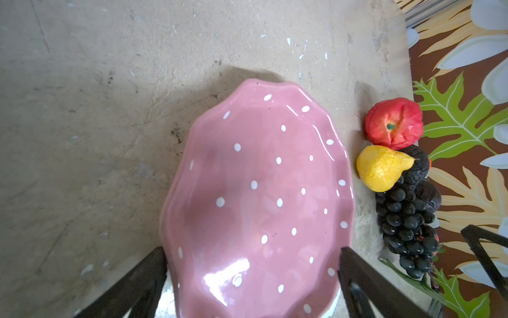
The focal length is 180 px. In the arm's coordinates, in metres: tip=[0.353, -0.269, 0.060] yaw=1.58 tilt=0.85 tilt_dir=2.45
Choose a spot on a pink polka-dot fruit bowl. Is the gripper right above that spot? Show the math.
Pink polka-dot fruit bowl: at (256, 216)
Where the gripper would land: (222, 241)
Gap right in the image: about 0.029 m
Gap up in the image: about 0.013 m
Image right, in the arm's axes = (cos(yaw), sin(yaw)) = (cos(1.58), sin(1.58)) = (-0.009, 1.000)
Image up, in the arm's axes = (-sin(yaw), cos(yaw)) = (-1.000, -0.009)
Move = gap right * image right + gap up * image up = 0.029 * (-0.009, 1.000) + 0.013 * (-1.000, -0.009) = (-0.013, 0.029) m
Goal = tip + move = (0.353, -0.269) + (-0.013, 0.029) = (0.340, -0.240) m
Length of the move = sqrt((-0.013)^2 + 0.029^2) = 0.032 m
Lined up (within 0.02 m)? 0.032 >= 0.02, so no
